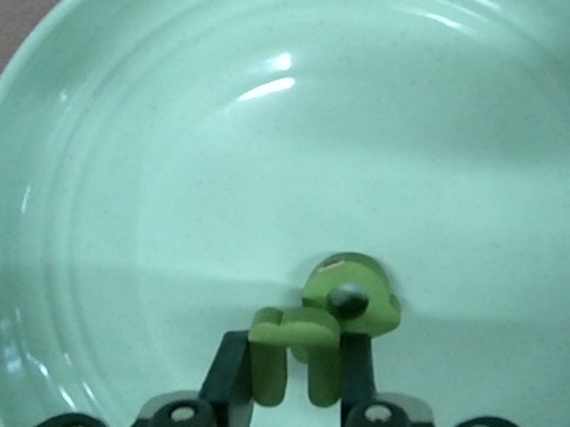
**At which pixel can you see a green letter, and how far away, in cm?**
column 295, row 347, 15.8 centimeters

**Where in the image do you see a green plate, and how far from the camera (in cm)?**
column 107, row 91, 16.6 centimeters

**What is the true 3D distance from pixel column 263, row 335 to pixel column 409, row 171?**
5.7 centimeters

